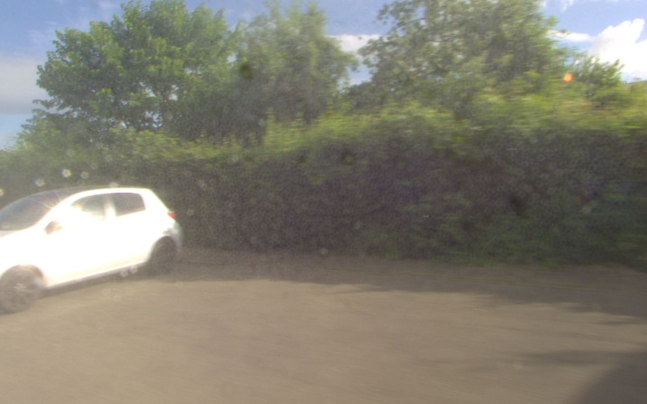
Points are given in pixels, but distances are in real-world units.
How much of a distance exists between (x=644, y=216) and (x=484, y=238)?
214 centimetres

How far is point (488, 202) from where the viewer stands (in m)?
8.29

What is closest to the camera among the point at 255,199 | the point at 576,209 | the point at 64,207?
the point at 64,207

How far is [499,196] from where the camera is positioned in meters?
8.89

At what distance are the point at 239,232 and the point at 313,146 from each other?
243 cm

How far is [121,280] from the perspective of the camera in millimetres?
8247

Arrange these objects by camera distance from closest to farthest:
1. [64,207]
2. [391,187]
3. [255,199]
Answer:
[64,207] → [391,187] → [255,199]

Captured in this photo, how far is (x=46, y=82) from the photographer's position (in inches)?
948

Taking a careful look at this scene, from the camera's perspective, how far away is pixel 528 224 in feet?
26.2

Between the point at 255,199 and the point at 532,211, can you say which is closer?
the point at 532,211

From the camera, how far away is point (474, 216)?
27.8ft

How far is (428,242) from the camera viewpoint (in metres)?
8.50

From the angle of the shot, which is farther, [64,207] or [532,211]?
[532,211]

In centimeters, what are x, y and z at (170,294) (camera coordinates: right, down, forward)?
(-205, 119, 696)

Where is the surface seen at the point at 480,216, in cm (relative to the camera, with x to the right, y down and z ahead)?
(251, 23, 845)

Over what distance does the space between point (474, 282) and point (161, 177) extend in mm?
7643

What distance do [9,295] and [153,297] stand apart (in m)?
1.77

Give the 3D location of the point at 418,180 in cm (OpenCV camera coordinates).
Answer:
(158, -35, 879)

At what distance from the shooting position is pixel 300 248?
377 inches

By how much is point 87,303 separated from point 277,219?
3972 millimetres

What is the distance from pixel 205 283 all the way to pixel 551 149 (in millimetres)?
5453

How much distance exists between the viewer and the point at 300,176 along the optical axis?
9840mm

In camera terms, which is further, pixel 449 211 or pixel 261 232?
pixel 261 232
